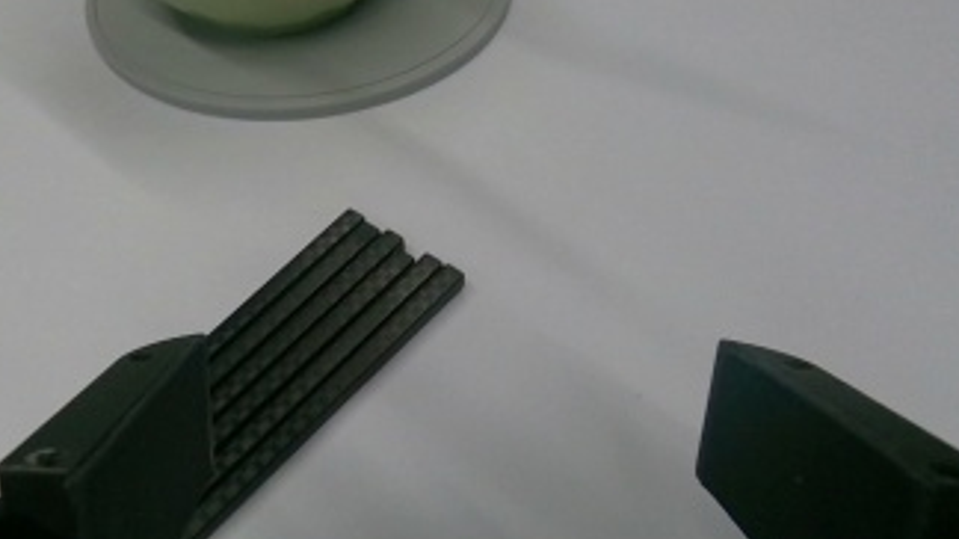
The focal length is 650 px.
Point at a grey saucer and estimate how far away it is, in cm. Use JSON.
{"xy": [418, 28], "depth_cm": 22.2}
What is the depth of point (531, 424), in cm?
14.8
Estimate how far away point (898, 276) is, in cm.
16.8
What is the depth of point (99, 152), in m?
0.200
